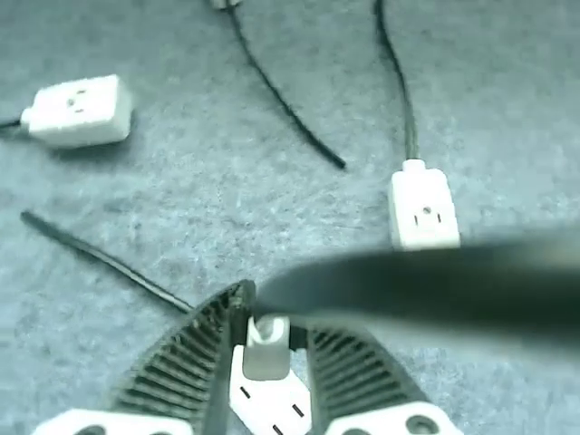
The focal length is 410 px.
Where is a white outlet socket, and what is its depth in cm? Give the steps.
Position in the image: (421, 213)
Edge pixels: (389, 206), (452, 201)
Span in the image = √((452 − 389)² + (206 − 201)²) = 63 px
True span ≈ 3.2 cm
Depth = focal length × true span / span in the image = 410 × 3.2 / 63 = 20.8 cm
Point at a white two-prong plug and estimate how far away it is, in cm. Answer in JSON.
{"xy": [265, 367], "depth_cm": 11.1}
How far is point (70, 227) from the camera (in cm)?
22.1
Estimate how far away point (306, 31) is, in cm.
26.6
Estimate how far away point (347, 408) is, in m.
0.08
